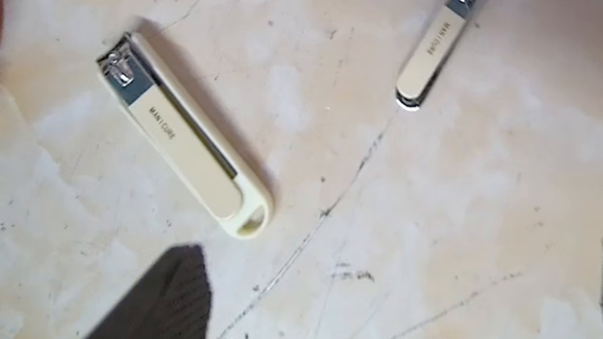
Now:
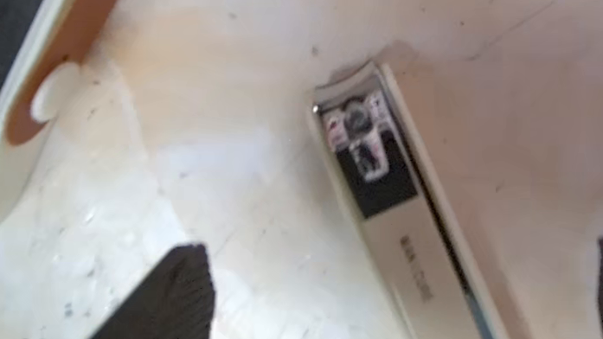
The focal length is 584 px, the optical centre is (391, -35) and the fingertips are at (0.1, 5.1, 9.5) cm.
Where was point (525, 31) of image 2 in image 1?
out of view
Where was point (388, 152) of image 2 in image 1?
[132, 68]
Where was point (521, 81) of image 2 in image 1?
[212, 18]
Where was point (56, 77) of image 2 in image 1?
out of view
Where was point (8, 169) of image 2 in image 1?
out of view
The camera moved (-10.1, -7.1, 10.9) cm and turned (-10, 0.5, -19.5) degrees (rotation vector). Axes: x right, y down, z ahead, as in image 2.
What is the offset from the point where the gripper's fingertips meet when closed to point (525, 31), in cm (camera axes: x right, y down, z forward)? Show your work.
In image 1: out of view, so can't triangulate
Depth by eye: about 13.1 cm
Right of the camera = (x - centre x) * depth / focal length = (525 - 391) * 13.1 / 584 = 3.0 cm
Down from the camera = (y - centre y) * depth / focal length = (31 - (-35)) * 13.1 / 584 = 1.5 cm
Offset = (right, down, depth) - fingertips = (3.0, 1.5, 13.1) - (0.1, 5.1, 9.5) = (2.9, -3.6, 3.6) cm
Is that point where the fingertips would close? no
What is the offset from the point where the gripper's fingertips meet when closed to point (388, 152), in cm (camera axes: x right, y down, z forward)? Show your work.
In image 1: (132, 68)
Lens distortion: small
Without the rotation = (132, 68) rotated by (10, -0.5, 19.5) degrees = (124, -126)
Shift in y = -126 - 152 = -278 px
Pixels from centre = -126 - (-35) = -91 px
Depth = (focal length * move down - pixels from centre * move ahead) / shift = (584 * (-7.1) - (-91) * 10.9) / (-278) = (-4146.4 - (-991.9)) / (-278) = -3154.5 / (-278) = 11.3 cm
Right of the camera: about -0.1 cm
Down from the camera: about 3.4 cm
Offset = (right, down, depth) - fingertips = (-0.1, 3.4, 11.3) - (0.1, 5.1, 9.5) = (-0.2, -1.7, 1.8) cm
Is that point where the fingertips would close? no
